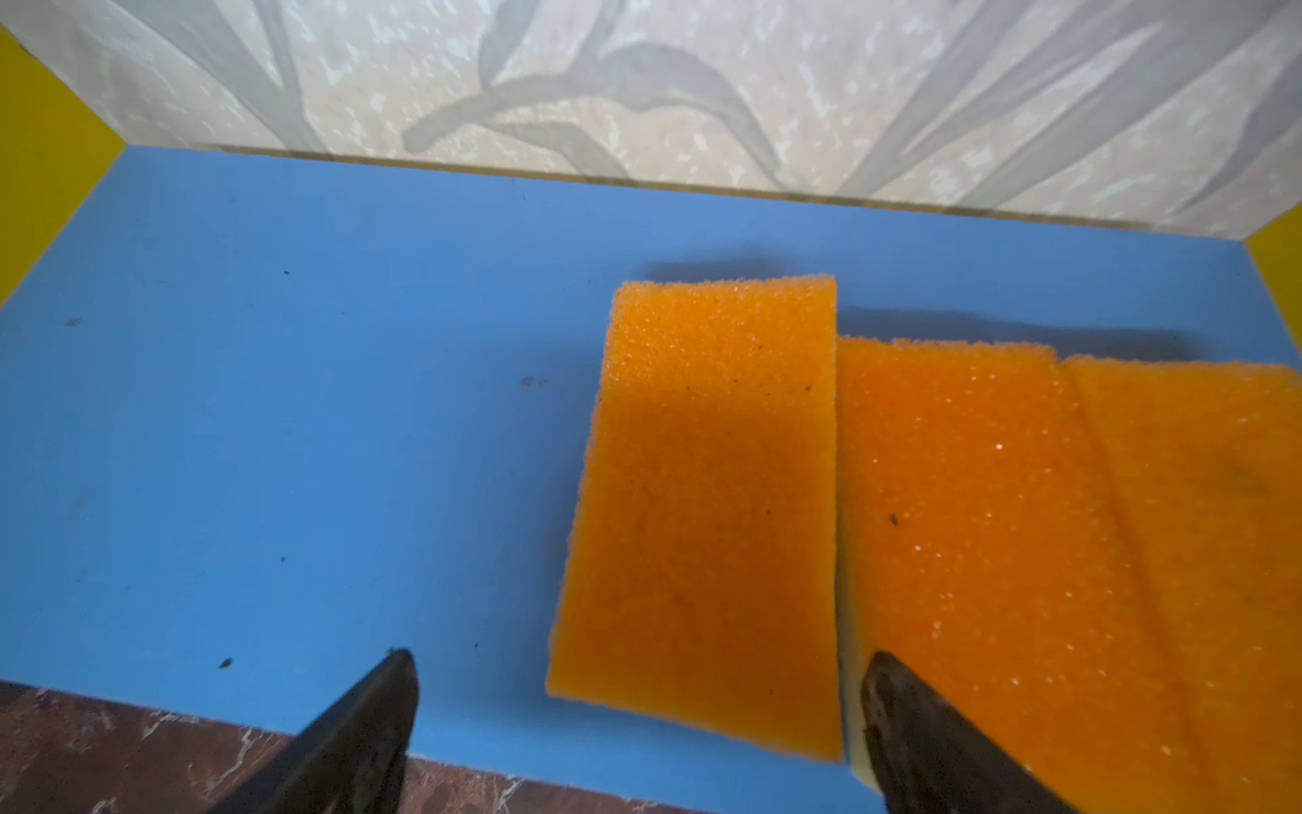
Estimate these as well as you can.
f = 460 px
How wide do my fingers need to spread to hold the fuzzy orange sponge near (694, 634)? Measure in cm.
6.9 centimeters.
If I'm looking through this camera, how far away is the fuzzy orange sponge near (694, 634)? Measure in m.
0.113 meters.
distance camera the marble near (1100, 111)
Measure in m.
0.190 meters.
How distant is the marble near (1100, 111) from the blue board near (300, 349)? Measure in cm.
33.4 centimeters.
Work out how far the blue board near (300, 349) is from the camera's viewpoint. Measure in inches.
6.8 inches.
